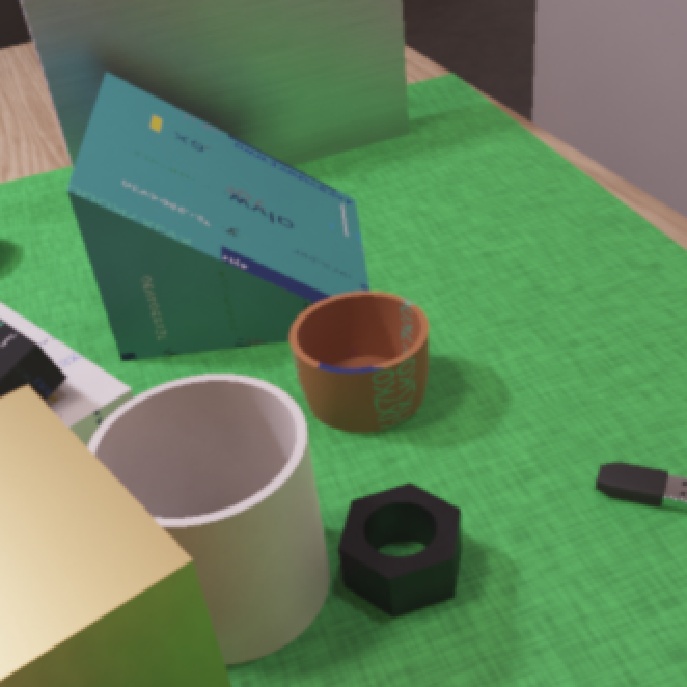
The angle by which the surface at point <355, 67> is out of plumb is 0°.
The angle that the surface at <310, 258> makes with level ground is 36°.
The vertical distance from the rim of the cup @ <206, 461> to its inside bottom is 0.06 m.
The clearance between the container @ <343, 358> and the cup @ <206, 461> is 0.05 m.
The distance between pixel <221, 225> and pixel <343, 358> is 0.08 m.
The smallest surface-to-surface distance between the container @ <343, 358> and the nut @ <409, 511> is 0.05 m.
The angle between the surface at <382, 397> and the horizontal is 86°.
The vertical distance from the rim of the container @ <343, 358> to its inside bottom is 0.03 m.
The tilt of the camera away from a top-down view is 54°.
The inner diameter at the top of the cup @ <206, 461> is 0.06 m.
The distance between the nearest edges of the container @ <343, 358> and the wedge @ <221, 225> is 0.02 m.
